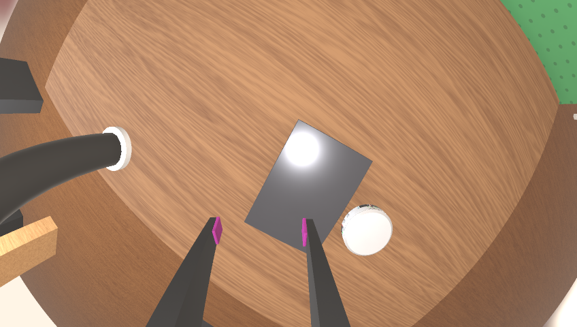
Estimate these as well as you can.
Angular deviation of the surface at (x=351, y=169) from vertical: 90°
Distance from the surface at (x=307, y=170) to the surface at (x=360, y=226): 122 mm
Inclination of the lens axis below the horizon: 81°
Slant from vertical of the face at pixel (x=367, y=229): 90°
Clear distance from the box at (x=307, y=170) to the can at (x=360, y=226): 14 mm
